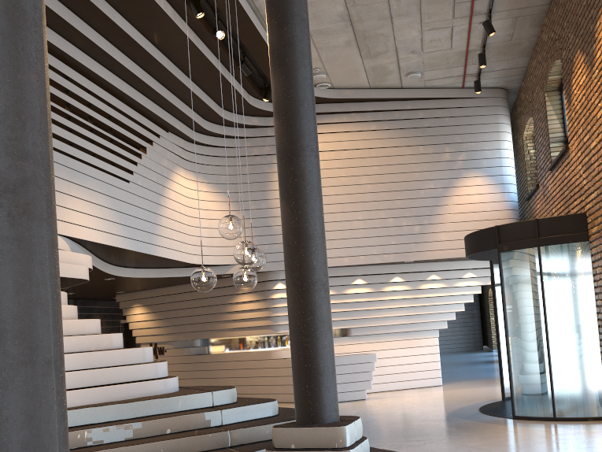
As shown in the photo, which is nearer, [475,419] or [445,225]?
[475,419]

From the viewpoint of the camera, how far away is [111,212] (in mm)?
10021

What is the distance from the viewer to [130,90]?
35.6ft

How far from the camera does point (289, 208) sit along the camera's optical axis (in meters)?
5.94

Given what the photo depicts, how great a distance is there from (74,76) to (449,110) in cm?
776

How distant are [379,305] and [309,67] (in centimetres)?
930

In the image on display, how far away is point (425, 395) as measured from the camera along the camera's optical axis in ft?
44.3

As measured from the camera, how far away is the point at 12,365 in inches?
59.8

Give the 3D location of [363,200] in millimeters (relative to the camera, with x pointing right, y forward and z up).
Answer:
(1256, 14076, 507)

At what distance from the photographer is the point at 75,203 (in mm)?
9051

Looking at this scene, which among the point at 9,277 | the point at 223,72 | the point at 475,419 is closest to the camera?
the point at 9,277

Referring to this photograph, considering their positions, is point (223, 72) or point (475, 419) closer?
point (475, 419)

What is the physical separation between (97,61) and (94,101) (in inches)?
21.9

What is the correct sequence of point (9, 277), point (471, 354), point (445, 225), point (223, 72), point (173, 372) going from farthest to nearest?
point (471, 354) → point (173, 372) → point (445, 225) → point (223, 72) → point (9, 277)

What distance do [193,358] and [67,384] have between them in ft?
29.9

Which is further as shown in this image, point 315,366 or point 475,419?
point 475,419

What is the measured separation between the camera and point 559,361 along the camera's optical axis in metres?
9.22

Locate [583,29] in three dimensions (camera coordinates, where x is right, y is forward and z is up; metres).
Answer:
(3.52, 8.83, 2.43)

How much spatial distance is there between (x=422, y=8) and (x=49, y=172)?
9.80m

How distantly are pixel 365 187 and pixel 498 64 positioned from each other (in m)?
3.39

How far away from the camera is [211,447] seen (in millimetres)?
6710

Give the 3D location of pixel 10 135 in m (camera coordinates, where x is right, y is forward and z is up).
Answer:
(-0.66, 1.61, 0.20)

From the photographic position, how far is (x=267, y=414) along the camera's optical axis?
24.7ft
